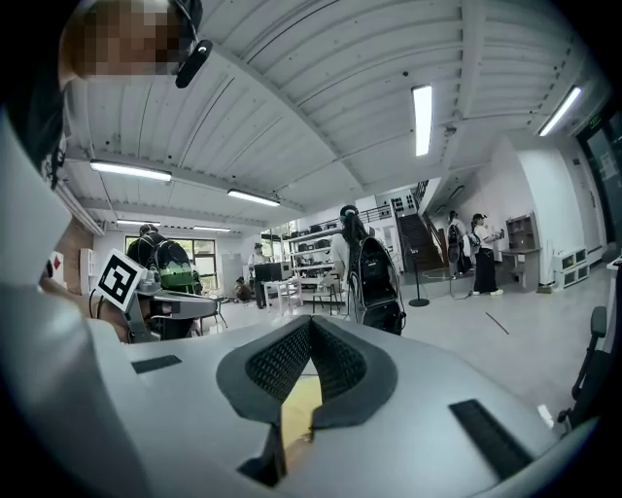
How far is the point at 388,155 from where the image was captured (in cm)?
234.4

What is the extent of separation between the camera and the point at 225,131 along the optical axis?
4.861ft

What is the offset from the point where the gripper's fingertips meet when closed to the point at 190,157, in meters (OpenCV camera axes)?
(-1.873, -1.405, 1.586)

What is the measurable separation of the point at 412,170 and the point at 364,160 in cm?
137.5

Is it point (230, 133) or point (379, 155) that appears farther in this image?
point (379, 155)

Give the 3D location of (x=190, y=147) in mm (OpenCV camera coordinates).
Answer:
(-1720, -1386, 1519)

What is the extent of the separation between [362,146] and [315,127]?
37.15 inches

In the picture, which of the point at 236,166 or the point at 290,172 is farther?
the point at 290,172

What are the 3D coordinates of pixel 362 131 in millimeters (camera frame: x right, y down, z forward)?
(747, -1659, 1797)

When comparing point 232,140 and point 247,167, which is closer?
point 232,140

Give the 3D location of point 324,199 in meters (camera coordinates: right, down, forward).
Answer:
(0.375, -1.304, 4.204)

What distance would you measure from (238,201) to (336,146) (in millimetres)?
2809

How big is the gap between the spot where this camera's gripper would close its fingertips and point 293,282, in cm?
362.1

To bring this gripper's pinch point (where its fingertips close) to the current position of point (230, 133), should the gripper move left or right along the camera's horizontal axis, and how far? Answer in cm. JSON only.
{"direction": "left", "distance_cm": 106.1}

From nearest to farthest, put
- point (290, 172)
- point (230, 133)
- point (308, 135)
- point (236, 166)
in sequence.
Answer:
point (230, 133)
point (308, 135)
point (236, 166)
point (290, 172)

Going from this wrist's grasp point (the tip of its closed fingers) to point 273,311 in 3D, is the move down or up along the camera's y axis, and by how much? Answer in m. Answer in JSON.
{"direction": "down", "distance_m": 1.647}

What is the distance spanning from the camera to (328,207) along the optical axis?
4132mm

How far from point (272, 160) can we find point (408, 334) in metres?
3.385

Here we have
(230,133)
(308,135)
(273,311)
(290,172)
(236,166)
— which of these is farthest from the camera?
(273,311)

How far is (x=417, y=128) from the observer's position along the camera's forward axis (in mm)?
1215

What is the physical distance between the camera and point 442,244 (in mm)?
3811

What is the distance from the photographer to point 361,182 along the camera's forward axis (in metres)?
3.349

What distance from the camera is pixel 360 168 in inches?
110.36

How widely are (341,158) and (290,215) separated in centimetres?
296.0

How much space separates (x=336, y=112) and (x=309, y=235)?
9.344 feet

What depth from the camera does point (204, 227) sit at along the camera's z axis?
4.192 m

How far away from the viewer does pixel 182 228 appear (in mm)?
4600
